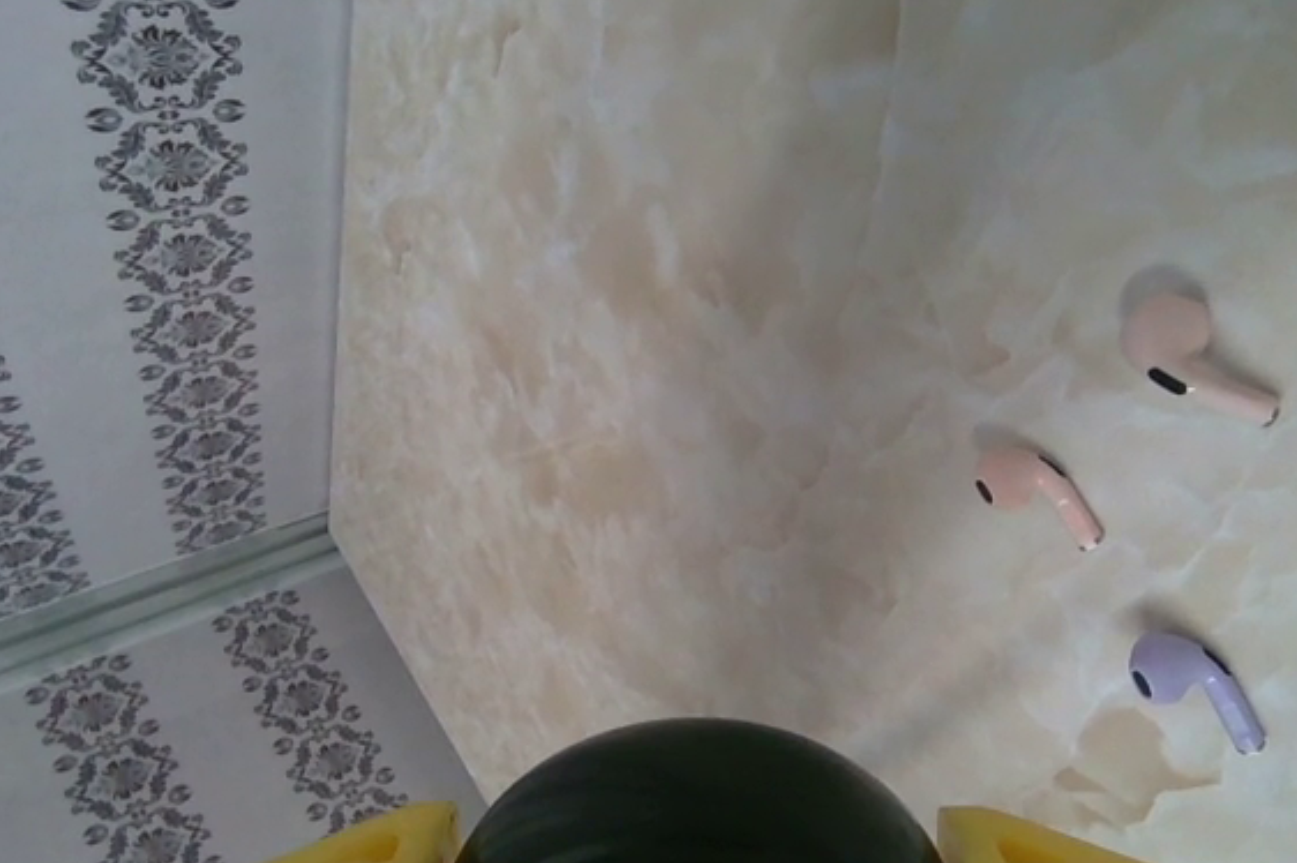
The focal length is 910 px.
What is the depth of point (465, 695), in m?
0.626
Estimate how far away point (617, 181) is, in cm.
30.4
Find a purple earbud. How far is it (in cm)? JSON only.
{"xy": [1171, 665], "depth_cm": 19.7}
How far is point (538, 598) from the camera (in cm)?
47.2
